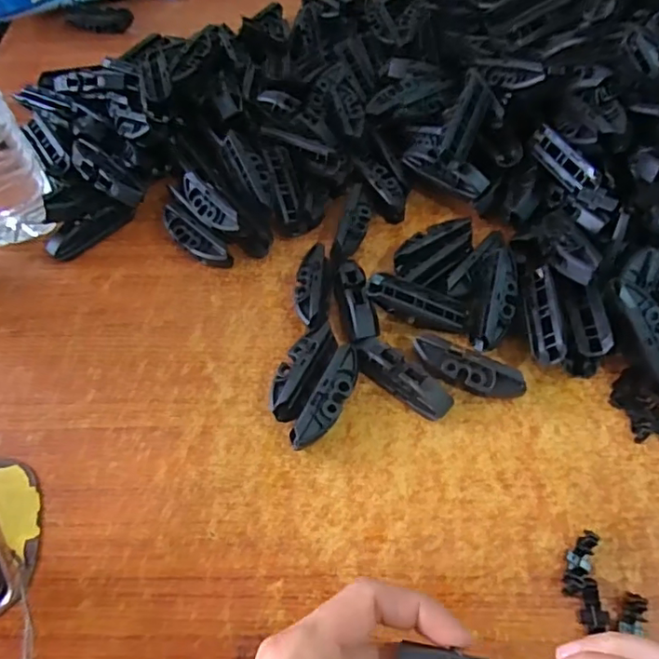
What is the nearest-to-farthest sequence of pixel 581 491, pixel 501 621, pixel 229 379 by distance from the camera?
pixel 501 621
pixel 581 491
pixel 229 379

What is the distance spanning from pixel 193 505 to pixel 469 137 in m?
0.32

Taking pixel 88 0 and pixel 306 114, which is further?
pixel 88 0

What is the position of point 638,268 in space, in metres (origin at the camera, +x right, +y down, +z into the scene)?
(0.196, -0.039, 0.355)

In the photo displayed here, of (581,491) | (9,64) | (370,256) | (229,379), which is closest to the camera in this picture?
(581,491)

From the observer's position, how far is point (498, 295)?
14.32 inches

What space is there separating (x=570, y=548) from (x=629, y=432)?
0.08 m

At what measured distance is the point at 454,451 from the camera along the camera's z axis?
1.086 ft

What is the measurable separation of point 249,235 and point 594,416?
0.26 m

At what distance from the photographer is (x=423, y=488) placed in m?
0.32

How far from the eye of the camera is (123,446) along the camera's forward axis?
0.34 meters

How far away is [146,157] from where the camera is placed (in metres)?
0.45

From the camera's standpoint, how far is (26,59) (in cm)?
58.8

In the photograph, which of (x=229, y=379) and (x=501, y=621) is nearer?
(x=501, y=621)

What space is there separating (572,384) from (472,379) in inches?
2.71

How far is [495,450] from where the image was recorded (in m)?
0.33

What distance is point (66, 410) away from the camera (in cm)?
35.0

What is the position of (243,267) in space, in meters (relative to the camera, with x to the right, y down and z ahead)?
(-0.064, -0.046, 0.416)

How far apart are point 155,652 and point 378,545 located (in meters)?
0.12

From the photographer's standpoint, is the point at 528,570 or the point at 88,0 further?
the point at 88,0

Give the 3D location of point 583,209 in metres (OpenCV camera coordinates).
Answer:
(0.172, -0.081, 0.379)

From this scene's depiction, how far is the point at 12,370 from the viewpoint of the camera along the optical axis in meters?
0.37

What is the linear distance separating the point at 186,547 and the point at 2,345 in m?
0.20
